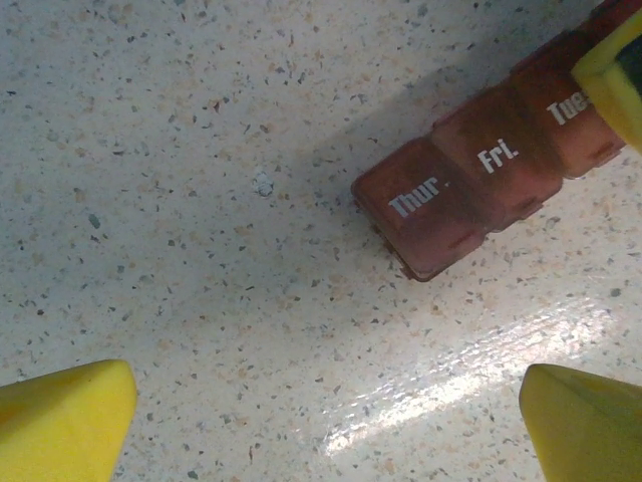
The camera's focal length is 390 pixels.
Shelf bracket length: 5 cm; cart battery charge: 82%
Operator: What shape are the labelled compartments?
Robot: They are roughly square with rounded corners.
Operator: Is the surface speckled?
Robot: Yes, it's speckled.
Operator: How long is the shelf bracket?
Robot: 5 cm
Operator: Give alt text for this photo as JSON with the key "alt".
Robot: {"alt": "A reddish-brown pill organizer with day labels on a speckled pale surface, with yellow gripper tips at the edges."}
Operator: How much does the wrist need to advance for the fingertips to be even with the containers @ [471, 191]? Give it in m. Answer in JSON.
Robot: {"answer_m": 0.046}
Operator: To line the hand up with the containers @ [471, 191], how far left or right, and how far up or down? Give it in m. Answer in JSON. Positive means right and down.
Robot: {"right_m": 0.044, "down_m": -0.032}
